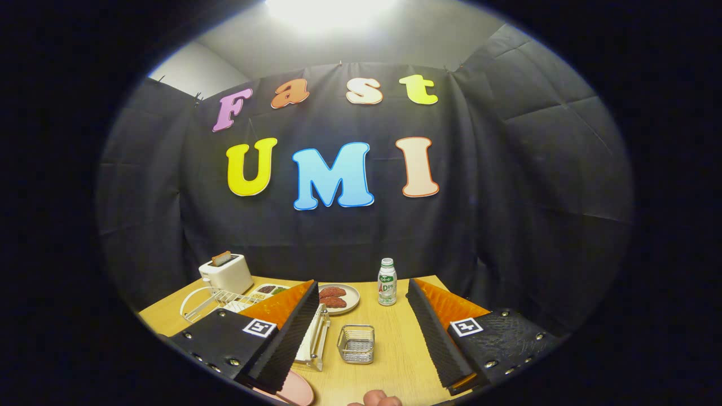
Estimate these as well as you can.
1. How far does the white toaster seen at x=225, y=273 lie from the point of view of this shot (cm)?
About 48.0 cm.
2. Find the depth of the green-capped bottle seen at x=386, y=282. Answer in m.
About 0.525 m.
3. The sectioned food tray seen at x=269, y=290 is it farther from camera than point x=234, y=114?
No.
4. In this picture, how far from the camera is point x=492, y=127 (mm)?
About 597 mm.
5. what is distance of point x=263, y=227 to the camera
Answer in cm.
About 74.2 cm.
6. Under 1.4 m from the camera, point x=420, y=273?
Yes.
